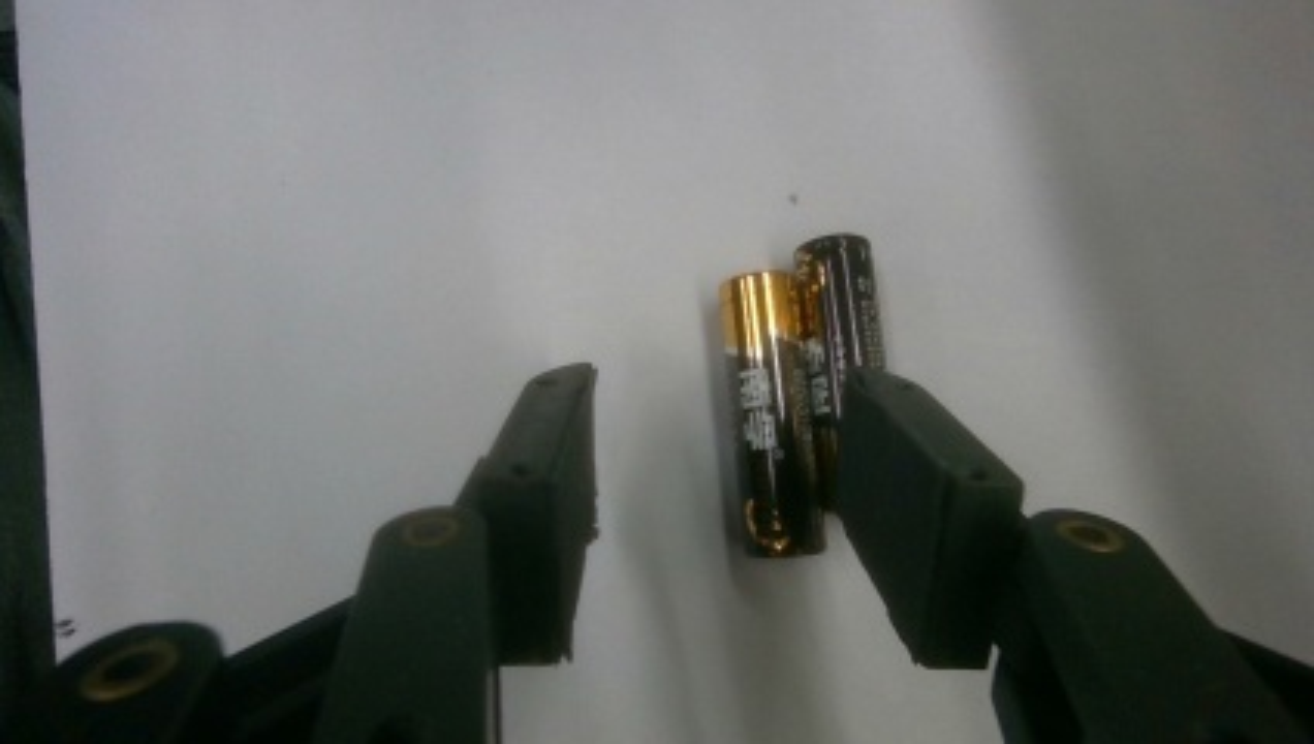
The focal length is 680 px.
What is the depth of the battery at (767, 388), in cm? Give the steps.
True size ≈ 4.8 cm
Edge pixels: (754, 273), (787, 556)
Apparent size = √((787 - 754)² + (556 - 273)²) = 285 px
Distance = focal length × true size / apparent size = 680 × 4.8 / 285 = 11.5 cm
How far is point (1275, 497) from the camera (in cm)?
12.6
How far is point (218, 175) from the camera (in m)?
0.128
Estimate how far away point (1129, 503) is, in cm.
12.5
